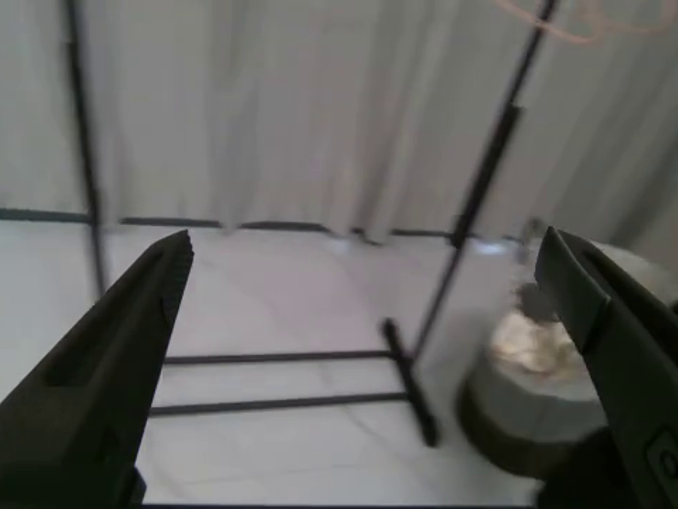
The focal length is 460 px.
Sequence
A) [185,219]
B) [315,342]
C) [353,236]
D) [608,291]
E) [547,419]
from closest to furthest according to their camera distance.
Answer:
[608,291], [547,419], [315,342], [185,219], [353,236]

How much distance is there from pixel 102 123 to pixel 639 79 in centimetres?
180.6

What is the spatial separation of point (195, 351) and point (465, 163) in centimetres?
116.9

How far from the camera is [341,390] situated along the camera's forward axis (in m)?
1.167

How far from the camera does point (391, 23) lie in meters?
1.393

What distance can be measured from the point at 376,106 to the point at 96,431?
5.002ft

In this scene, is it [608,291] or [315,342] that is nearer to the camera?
[608,291]

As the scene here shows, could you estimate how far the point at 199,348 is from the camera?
1188 mm

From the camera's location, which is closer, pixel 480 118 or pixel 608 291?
pixel 608 291

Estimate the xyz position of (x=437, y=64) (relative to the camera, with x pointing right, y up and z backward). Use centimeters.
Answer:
(30.4, 59.0, -143.4)

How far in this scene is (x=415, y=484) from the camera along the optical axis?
3.287 feet

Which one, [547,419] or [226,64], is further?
[226,64]

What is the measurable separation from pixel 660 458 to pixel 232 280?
1357mm

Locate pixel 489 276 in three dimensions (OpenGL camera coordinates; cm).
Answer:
(56.8, -8.4, -175.2)

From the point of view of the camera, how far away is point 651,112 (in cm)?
173.1

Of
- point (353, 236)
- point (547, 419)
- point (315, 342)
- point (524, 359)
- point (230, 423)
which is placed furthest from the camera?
point (353, 236)

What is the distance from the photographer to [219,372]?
1.134 metres

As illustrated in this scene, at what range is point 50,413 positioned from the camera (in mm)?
120

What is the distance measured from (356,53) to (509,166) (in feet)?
2.401

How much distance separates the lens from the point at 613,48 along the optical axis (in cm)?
155.6

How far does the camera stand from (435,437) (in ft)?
3.559

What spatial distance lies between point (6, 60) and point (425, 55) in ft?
3.887

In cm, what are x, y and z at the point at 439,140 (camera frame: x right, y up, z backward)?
(35.9, 40.4, -164.8)
